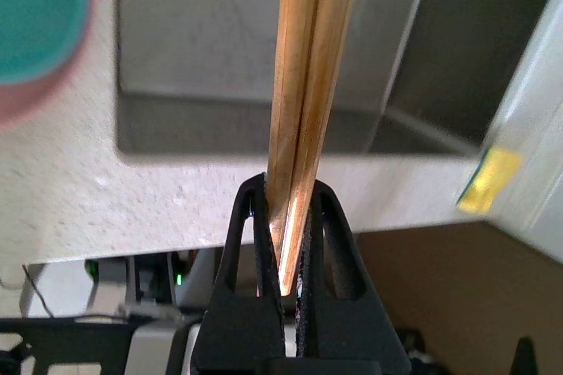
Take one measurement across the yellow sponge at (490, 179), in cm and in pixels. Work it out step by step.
True size ≈ 10.9 cm
Edge pixels: (471, 213), (508, 150)
Size in the image = √((508 - 471)² + (213 - 150)²) = 73 px
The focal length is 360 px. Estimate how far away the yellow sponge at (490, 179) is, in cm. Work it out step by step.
Distance from the camera = focal length × true size / size in the image = 360 × 10.9 / 73 = 53.8 cm
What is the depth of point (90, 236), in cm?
34.4
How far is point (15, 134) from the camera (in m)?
0.278
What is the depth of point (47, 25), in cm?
23.7
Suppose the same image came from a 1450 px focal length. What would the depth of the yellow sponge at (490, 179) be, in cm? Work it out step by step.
Distance from the camera = focal length × true size / size in the image = 1450 × 10.9 / 73 = 216.5 cm
